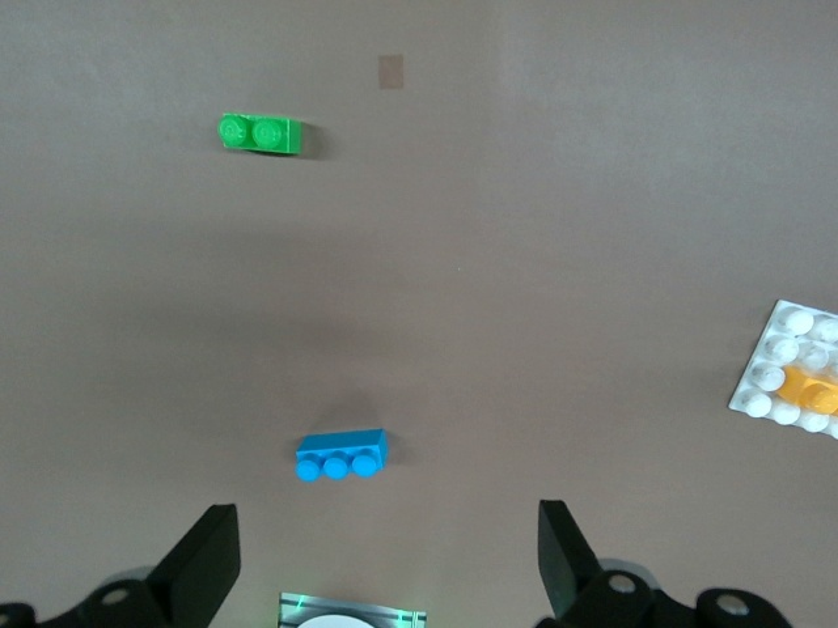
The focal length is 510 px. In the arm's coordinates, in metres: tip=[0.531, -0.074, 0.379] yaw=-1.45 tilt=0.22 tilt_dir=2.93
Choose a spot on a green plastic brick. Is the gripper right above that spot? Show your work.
Green plastic brick: at (245, 131)
Where the gripper would land: (440, 269)
Gap right in the image ~ -0.174 m
Gap up in the image ~ 0.139 m
Image right, in the arm's axes = (cos(yaw), sin(yaw)) = (cos(-1.45), sin(-1.45)) = (0.121, -0.993)
Image up, in the arm's axes = (-sin(yaw), cos(yaw)) = (0.993, 0.121)
Move = gap right * image right + gap up * image up = -0.174 * (0.121, -0.993) + 0.139 * (0.993, 0.121) = (0.117, 0.190) m
New position = tip + move = (0.531, -0.074) + (0.117, 0.190) = (0.648, 0.116) m
Length of the move = sqrt(0.117**2 + 0.190**2) = 0.223 m
Lined up (within 0.02 m)? 0.223 >= 0.02, so no
